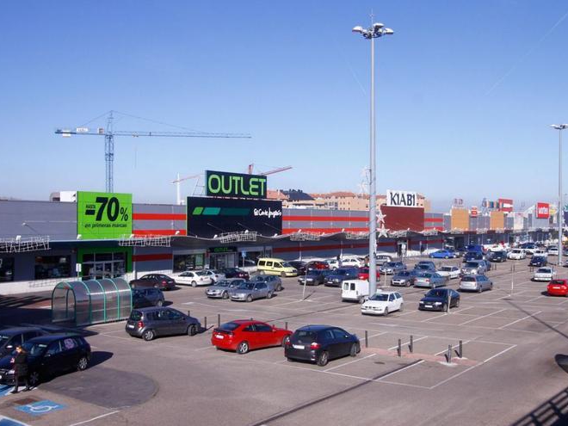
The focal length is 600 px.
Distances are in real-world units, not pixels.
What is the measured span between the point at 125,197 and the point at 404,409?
120ft

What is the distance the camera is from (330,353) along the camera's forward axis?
69.0 feet

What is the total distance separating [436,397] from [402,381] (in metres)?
1.95

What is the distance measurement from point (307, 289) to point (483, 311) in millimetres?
15385

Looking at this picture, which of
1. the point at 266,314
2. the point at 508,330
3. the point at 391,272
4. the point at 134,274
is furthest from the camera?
the point at 391,272

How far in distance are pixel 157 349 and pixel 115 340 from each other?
2.94 metres

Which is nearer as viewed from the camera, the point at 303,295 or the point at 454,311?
the point at 454,311

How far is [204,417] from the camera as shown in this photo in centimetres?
1459

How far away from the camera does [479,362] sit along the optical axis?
21050 millimetres

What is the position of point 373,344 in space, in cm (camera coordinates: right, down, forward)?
(367, 542, 2478)

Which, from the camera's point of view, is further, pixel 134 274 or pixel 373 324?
pixel 134 274

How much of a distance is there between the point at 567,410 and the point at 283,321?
57.0 feet

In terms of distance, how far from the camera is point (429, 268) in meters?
55.8

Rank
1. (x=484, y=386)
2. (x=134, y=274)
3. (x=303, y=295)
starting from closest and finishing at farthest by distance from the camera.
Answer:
(x=484, y=386)
(x=303, y=295)
(x=134, y=274)

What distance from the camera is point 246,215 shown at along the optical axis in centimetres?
5871

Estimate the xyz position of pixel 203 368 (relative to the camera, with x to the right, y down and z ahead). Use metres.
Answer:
(-2.67, 5.18, 20.21)

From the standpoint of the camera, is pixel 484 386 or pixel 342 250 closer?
pixel 484 386

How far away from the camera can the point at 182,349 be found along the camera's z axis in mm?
23783

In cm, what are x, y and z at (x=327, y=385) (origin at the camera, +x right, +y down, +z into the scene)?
(129, 512, 1795)

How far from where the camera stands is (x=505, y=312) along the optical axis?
111ft

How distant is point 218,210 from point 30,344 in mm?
37183

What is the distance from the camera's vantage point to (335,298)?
41624 millimetres

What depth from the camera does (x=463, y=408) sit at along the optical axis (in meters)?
15.2
